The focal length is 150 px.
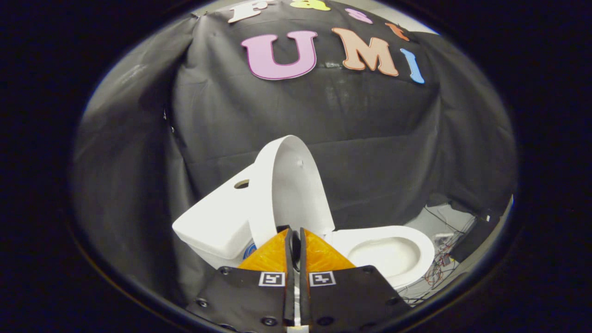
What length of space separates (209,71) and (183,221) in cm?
62.6

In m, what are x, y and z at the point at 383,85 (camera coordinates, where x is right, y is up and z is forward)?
(0.396, 0.470, 0.519)

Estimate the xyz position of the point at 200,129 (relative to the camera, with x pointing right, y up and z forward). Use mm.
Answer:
(-372, 185, 463)

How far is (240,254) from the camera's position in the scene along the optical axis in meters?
0.151

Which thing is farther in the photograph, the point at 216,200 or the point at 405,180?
the point at 405,180

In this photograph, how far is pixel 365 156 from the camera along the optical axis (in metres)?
0.666

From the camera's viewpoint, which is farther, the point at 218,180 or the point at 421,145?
the point at 421,145

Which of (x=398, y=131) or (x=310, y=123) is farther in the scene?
(x=398, y=131)

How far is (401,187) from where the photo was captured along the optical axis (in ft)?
2.532

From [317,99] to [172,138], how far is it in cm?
59.2

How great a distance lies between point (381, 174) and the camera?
2.349ft

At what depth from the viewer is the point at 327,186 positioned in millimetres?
683

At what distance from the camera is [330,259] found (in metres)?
0.086

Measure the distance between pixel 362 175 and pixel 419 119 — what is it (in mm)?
558

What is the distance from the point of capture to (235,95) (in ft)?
1.532

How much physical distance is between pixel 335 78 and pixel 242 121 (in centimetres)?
42.2

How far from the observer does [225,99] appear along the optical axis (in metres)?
0.461
